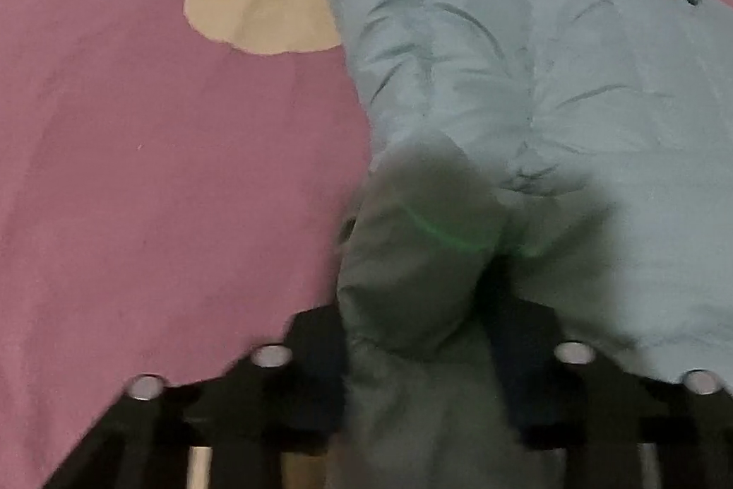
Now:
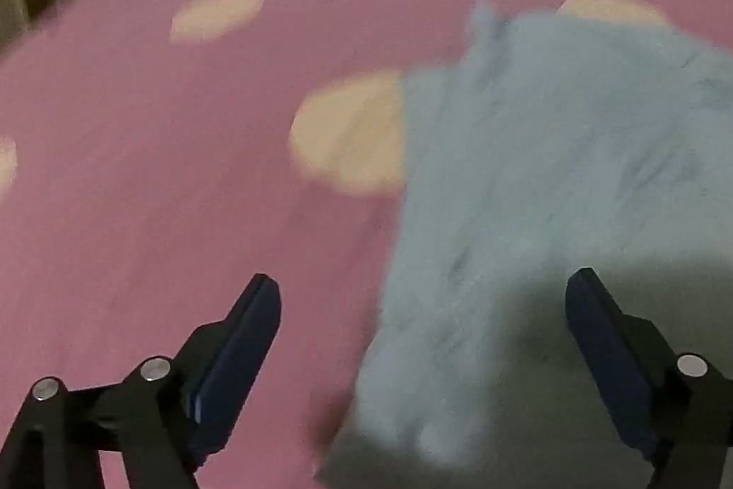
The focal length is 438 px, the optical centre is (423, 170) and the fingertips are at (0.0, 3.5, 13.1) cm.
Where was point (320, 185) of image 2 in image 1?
[227, 57]
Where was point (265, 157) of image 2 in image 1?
[160, 34]
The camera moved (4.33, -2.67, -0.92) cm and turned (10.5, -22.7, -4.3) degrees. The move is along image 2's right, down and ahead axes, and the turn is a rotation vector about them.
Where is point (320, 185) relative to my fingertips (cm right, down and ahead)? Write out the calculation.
In image 1: (227, 57)
Lens distortion: too large to triangulate
Depth: about 21.5 cm
Right of the camera: about -5.2 cm
Down from the camera: about 0.8 cm
From the fingertips = (right, down, depth) - fingertips = (-5.2, 0.8, 21.5) - (0.0, 3.5, 13.1) = (-5.2, -2.7, 8.4) cm
Between the fingers? no
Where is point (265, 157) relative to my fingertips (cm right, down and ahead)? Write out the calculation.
In image 1: (160, 34)
Lens distortion: too large to triangulate
Depth: about 22.9 cm
Right of the camera: about -8.7 cm
Down from the camera: about -0.7 cm
From the fingertips = (right, down, depth) - fingertips = (-8.7, -0.7, 22.9) - (0.0, 3.5, 13.1) = (-8.7, -4.2, 9.8) cm
Between the fingers? no
